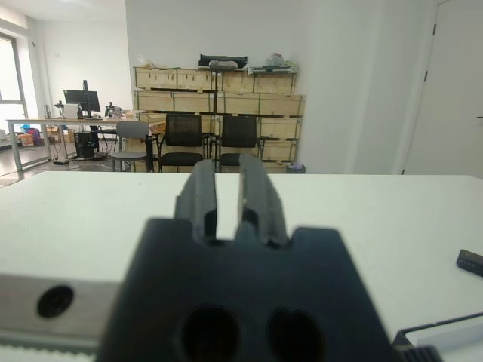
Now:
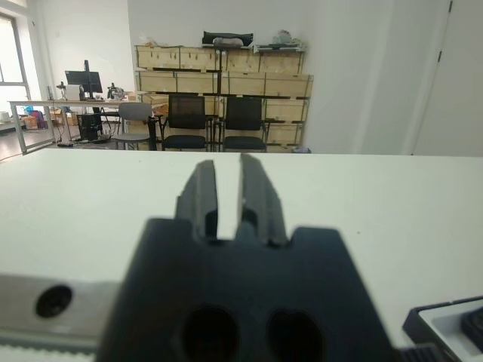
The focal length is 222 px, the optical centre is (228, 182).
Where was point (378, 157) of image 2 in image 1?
[369, 177]
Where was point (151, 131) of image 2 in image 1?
[148, 149]
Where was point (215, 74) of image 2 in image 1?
[211, 94]
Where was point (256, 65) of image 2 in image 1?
[250, 85]
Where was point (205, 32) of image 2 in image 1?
[201, 55]
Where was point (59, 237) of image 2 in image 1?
[64, 264]
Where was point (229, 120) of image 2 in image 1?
[224, 138]
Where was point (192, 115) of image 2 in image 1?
[189, 133]
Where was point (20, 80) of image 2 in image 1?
[18, 98]
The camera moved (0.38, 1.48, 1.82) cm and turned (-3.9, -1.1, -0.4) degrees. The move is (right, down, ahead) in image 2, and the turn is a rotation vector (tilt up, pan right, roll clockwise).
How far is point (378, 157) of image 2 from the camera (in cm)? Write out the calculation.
Match in image 1: (369, 177)
Lens distortion: small
With the camera's turn undone = (369, 177) rotated by (3.9, 1.1, 0.4) degrees = (376, 163)
Shift in y = 163 − 157 = 6 px, too small to triangulate
Depth ≈ 66.8 cm
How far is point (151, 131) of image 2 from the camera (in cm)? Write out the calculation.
Match in image 1: (148, 149)
Lens distortion: small
With the camera's turn undone = (148, 149) rotated by (3.9, 1.1, 0.4) degrees = (152, 133)
Shift in y = 133 − 131 = 2 px, too small to triangulate
Depth ≈ 249.8 cm
